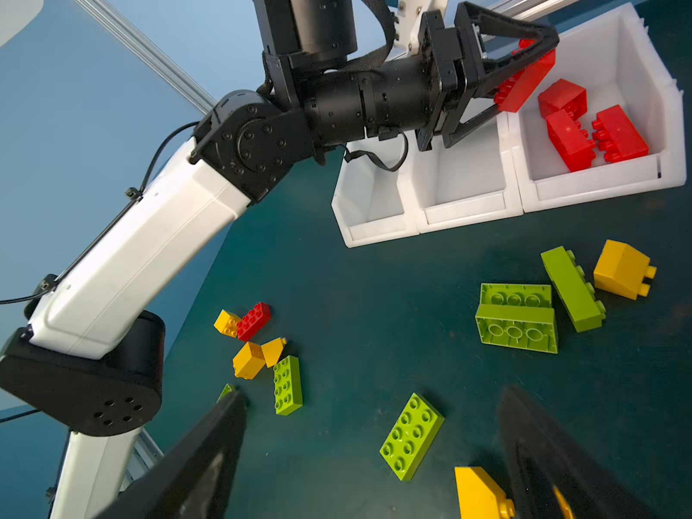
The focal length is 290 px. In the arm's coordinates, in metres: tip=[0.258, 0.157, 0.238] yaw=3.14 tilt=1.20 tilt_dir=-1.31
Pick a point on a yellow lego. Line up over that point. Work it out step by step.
Yellow lego: pixel (623, 269)
Where the gripper would land: (518, 462)
Error right in the picture ≈ 0.123 m
Error up in the picture ≈ 0.118 m
Picture right, in the arm's axes = (cos(yaw), sin(yaw)) = (cos(3.14), sin(3.14)) = (-1.000, 0.002)
Picture up, in the arm's axes = (-sin(yaw), cos(yaw)) = (-0.002, -1.000)
Move = error right × picture right + error up × picture up = 0.123 × (-1.000, 0.002) + 0.118 × (-0.002, -1.000) = (-0.123, -0.118) m
New position = tip + move = (0.258, 0.157) + (-0.123, -0.118) = (0.135, 0.039) m
Length of the move = √((-0.123)² + (-0.118)²) = 0.170 m
Lined up before moving (within 0.02 m)? 0.170 ≥ 0.02, so no
